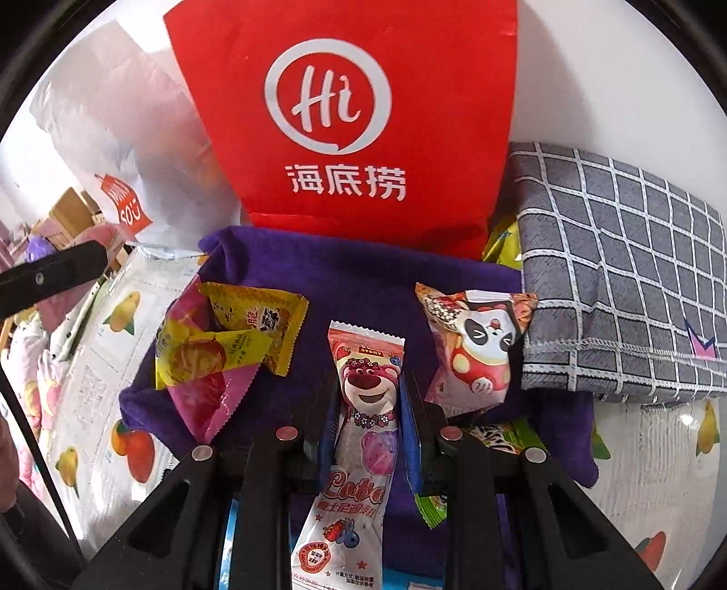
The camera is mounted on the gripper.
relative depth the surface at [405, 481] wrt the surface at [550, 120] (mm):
-27
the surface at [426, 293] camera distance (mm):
161
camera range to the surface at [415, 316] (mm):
213
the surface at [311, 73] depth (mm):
118
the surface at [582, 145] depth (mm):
182
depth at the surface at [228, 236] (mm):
250
